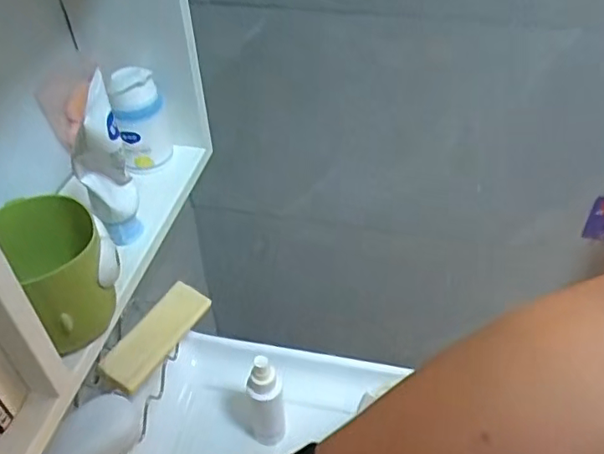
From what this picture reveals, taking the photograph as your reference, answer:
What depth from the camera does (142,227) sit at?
1.514ft

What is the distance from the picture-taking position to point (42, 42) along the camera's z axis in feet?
1.65

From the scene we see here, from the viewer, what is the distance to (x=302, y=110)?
715mm

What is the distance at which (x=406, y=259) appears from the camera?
32.81 inches

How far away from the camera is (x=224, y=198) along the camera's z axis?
824mm

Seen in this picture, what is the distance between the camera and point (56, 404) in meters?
0.35

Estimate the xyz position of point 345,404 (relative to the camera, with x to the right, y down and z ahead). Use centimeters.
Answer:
(5.5, 22.2, 72.2)

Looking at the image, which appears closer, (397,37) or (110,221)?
(110,221)

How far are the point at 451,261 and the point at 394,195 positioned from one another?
0.14m

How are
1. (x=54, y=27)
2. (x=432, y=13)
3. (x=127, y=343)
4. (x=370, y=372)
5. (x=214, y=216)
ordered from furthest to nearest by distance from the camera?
(x=214, y=216), (x=370, y=372), (x=127, y=343), (x=432, y=13), (x=54, y=27)

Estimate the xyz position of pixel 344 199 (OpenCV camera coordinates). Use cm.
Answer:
(5.7, -3.7, 77.9)

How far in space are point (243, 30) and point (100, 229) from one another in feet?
1.21

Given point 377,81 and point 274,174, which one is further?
point 274,174

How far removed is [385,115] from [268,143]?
16.9 cm

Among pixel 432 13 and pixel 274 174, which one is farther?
pixel 274 174

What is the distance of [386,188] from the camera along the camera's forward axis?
75.1cm

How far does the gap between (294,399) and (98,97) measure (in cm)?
48.2

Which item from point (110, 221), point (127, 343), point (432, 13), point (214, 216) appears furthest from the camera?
point (214, 216)

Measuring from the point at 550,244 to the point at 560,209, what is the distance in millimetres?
60

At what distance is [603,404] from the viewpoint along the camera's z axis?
278 millimetres

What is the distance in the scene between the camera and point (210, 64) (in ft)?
2.28

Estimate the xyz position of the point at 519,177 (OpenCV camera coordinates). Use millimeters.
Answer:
(263, -59, 696)

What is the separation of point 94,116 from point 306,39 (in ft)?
1.11
